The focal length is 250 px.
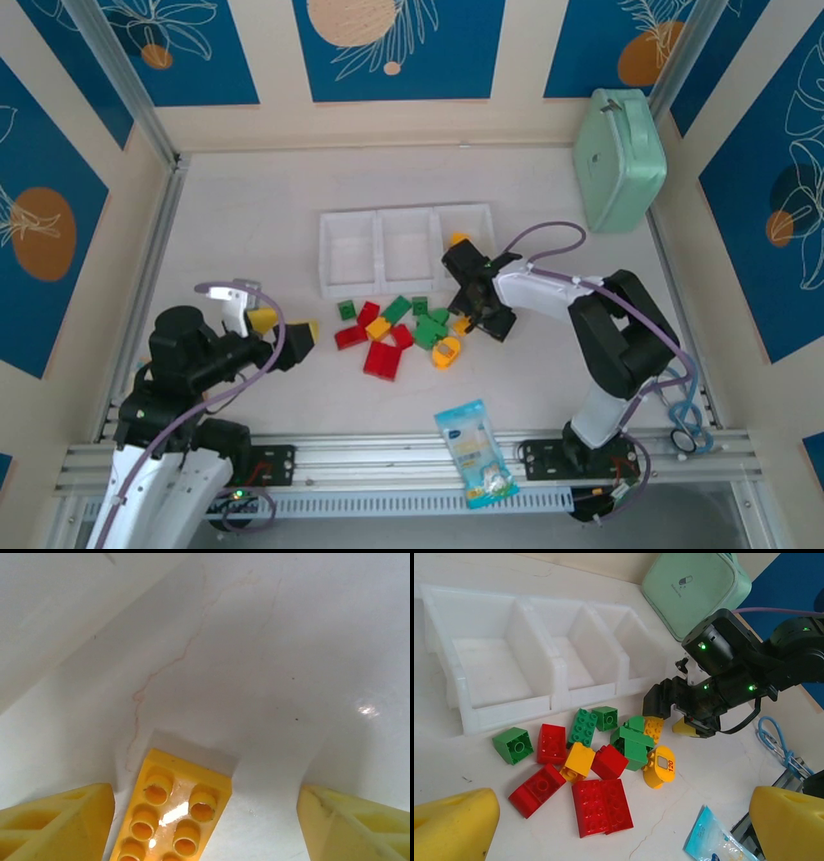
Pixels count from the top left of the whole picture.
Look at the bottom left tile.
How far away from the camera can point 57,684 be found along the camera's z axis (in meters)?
0.089

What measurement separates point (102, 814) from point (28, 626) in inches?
2.70

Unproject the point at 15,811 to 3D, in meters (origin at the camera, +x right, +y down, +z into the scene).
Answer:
(-0.053, 0.029, 0.070)

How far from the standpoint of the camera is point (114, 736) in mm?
92

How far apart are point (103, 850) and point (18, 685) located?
0.066 metres

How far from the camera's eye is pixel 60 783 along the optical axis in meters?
0.100

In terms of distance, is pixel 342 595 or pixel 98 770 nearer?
pixel 342 595

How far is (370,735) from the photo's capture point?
8.5 centimetres

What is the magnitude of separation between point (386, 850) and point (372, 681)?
4.9 centimetres

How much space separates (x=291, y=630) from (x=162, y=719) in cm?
5.1

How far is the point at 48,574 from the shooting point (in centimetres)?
8.0

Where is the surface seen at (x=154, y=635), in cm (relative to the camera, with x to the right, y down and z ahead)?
(-1.6, -2.3, 8.1)

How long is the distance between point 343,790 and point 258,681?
0.052 m

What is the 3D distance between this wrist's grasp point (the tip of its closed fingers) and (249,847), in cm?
3.0

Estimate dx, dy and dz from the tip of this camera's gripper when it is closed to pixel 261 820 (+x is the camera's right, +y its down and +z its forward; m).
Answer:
(0.021, 0.010, 0.003)

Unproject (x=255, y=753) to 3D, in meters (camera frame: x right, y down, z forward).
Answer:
(0.018, 0.017, 0.090)

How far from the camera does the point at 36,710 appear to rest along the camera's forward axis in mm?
92

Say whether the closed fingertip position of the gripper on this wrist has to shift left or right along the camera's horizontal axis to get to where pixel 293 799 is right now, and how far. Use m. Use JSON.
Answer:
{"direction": "right", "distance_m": 0.032}

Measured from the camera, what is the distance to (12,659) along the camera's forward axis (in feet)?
0.289

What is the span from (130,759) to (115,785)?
13 mm

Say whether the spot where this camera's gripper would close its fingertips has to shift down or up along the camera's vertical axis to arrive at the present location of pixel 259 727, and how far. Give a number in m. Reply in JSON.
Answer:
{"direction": "up", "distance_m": 0.026}

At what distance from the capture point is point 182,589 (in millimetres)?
77

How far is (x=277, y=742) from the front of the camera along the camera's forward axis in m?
0.088

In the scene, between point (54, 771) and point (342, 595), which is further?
point (54, 771)
